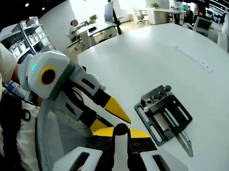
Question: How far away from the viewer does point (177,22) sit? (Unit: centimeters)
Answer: 236.5

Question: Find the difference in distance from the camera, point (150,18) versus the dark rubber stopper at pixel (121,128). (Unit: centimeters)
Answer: 263.9

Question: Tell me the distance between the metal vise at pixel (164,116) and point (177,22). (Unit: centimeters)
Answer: 434.5

